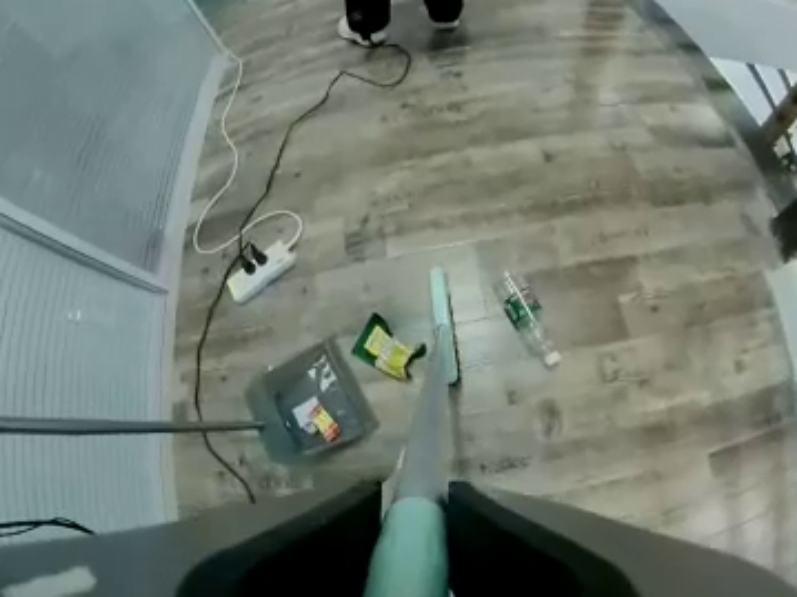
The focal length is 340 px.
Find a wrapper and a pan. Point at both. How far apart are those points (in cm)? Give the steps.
Wrapper: pixel (385, 347), depth ≈ 80.4 cm
Pan: pixel (311, 407), depth ≈ 79.5 cm
Offset across the image ≈ 23.5 cm
Depth offset = 80.4 - 79.5 = 0.9 cm
Total distance = sqrt(offset across the image^2 + depth offset^2) = sqrt(23.5^2 + 0.9^2) = 23.5 cm
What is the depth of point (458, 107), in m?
0.99
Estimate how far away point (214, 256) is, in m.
1.00
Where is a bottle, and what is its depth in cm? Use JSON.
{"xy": [531, 320], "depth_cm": 74.4}
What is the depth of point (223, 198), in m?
1.06
